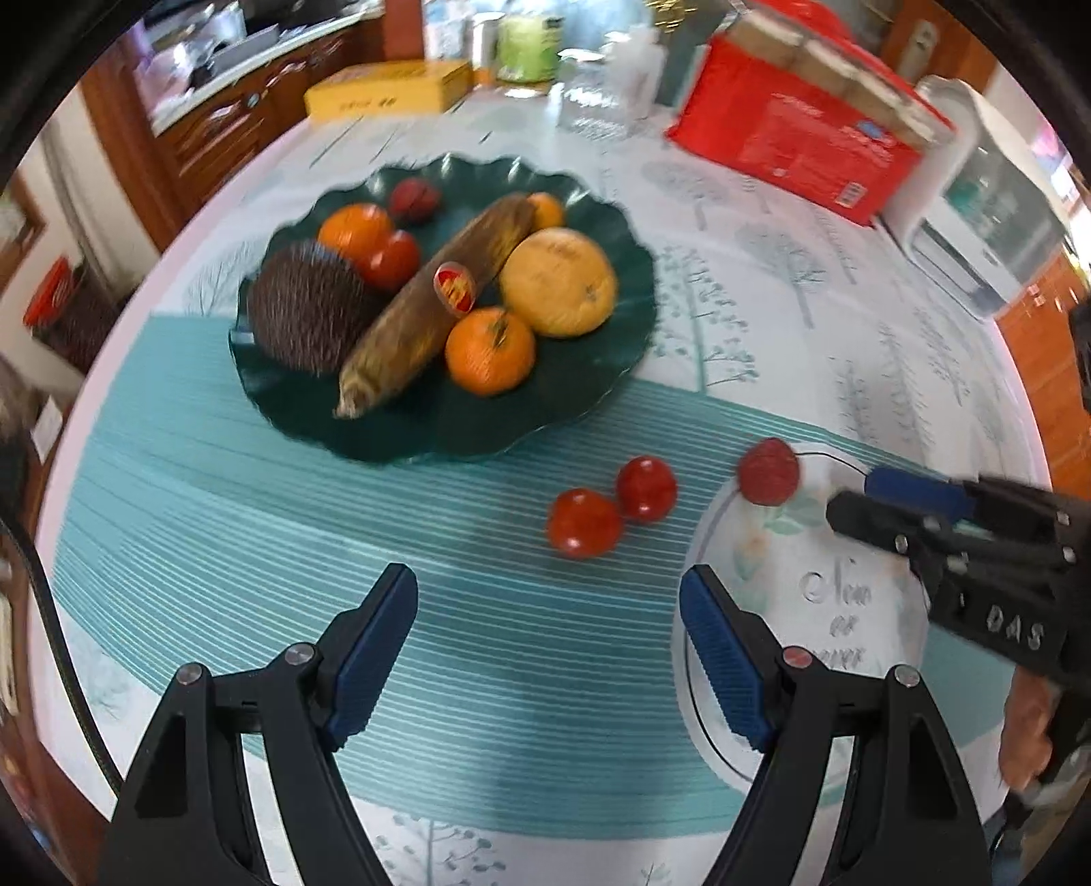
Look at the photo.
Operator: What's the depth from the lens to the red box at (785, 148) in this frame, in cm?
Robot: It's roughly 28.8 cm from the lens.
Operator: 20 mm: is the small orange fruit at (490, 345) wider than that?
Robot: yes
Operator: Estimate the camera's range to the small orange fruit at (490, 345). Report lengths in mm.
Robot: I'd say 169 mm.
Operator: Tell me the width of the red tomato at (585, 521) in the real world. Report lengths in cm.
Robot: Just about 3.0 cm.
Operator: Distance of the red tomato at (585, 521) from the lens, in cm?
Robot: Somewhere near 16.0 cm.
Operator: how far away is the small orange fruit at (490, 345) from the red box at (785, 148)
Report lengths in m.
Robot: approx 0.406 m
